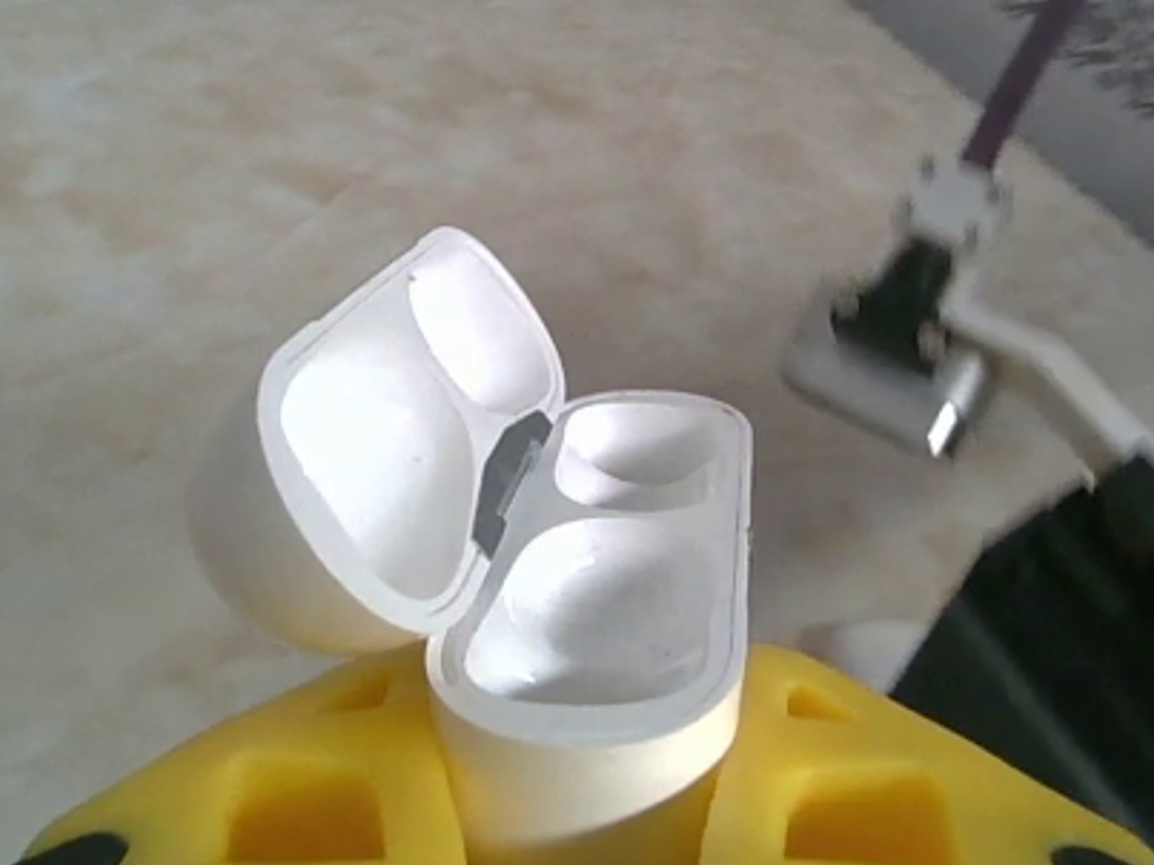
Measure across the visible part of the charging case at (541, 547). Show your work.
Physical size: about 3.7 cm
Edge pixels: (265, 366), (739, 677)
Apparent size = sqrt((739 - 265)^2 + (677 - 366)^2) = 567 px
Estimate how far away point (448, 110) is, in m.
0.552
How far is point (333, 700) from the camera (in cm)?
7.9
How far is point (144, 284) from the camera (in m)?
0.405
